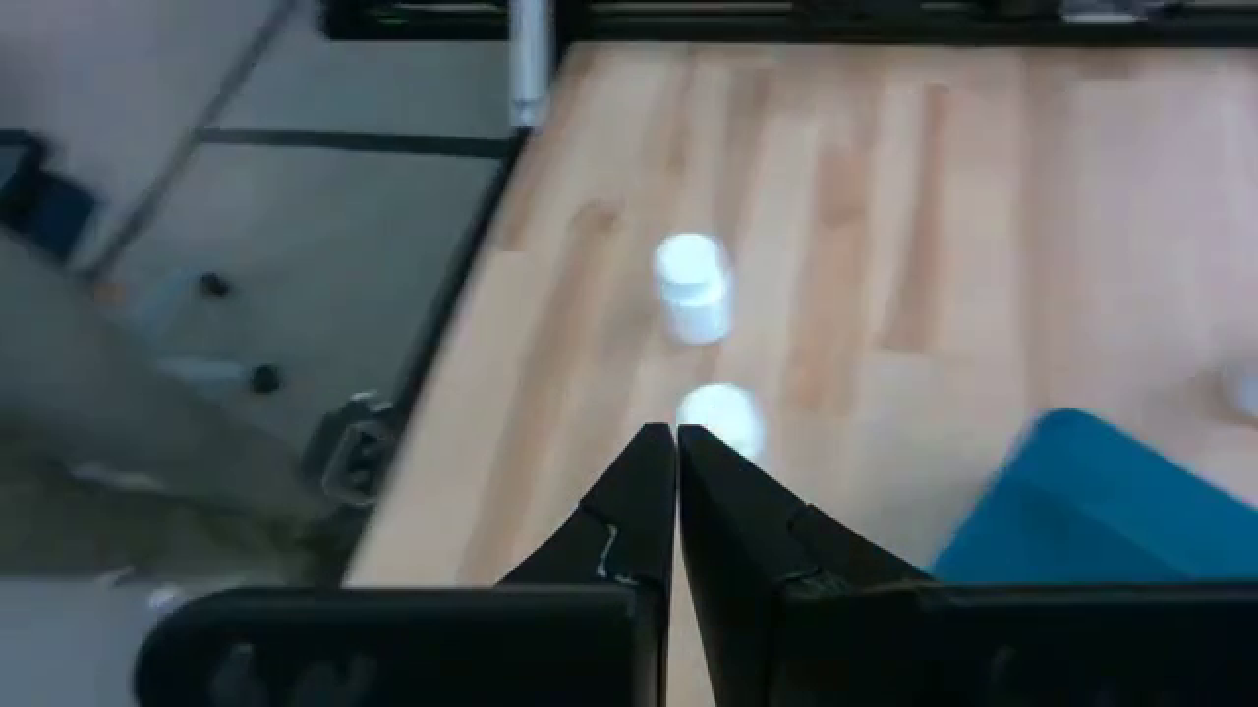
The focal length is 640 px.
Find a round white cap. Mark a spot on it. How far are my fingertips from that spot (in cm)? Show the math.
Where the fingertips would meet: at (688, 462), depth ≈ 10.9 cm
Round white cap: at (688, 254), depth ≈ 36.6 cm
Ahead = object depth − fingertip depth = 36.6 − 10.9 = 25.7 cm
Right of the fingertips ≈ 2.5 cm
Down from the fingertips ≈ -7.5 cm
Distance = √(ahead² + right² + down²) = √(25.7² + 2.5² + (-7.5)²) = 26.9 cm
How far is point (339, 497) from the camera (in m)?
0.381
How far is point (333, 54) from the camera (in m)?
2.150
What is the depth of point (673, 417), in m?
0.395
